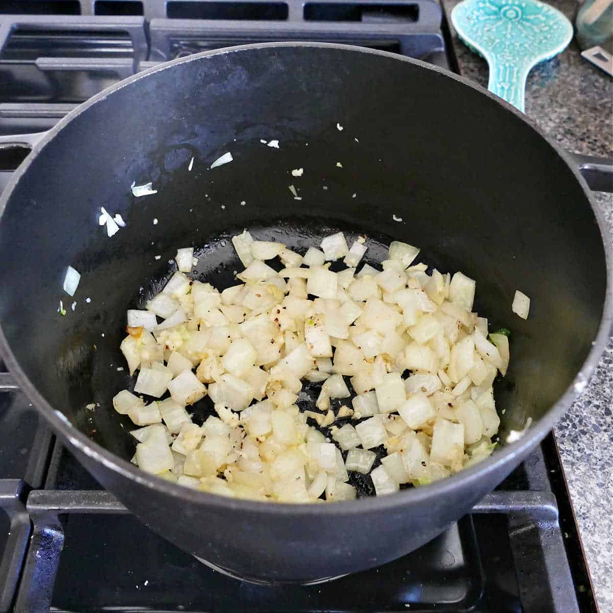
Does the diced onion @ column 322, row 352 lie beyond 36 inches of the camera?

nope

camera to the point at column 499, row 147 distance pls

The range from the camera to the point at column 499, row 147 is 16.0 inches.

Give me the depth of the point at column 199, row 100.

From where the picture was taken, the point at column 199, row 100 is about 16.7 inches away.

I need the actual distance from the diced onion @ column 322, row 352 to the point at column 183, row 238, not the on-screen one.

distance from the diced onion @ column 322, row 352 to the point at column 183, row 238 is roughly 4.0 inches

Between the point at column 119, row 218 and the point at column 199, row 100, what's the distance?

The distance of the point at column 119, row 218 from the point at column 199, row 100 is about 2.7 inches.

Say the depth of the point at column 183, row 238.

Looking through the camera, the point at column 183, row 238 is about 18.8 inches away.

